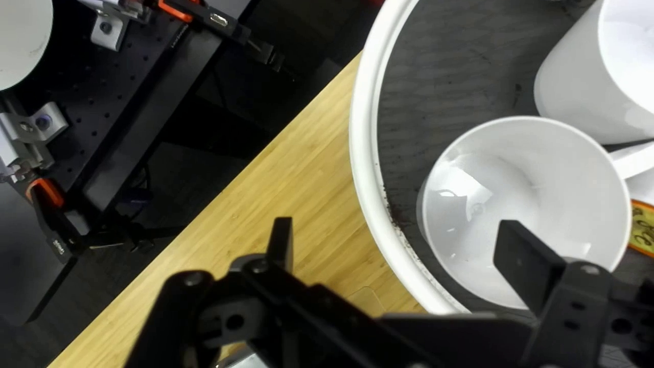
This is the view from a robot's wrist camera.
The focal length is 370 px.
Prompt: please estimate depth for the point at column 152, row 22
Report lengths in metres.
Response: Roughly 0.413 metres.

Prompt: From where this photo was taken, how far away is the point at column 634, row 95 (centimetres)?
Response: Somewhere near 13.9 centimetres.

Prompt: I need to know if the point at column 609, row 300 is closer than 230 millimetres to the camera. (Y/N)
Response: Y

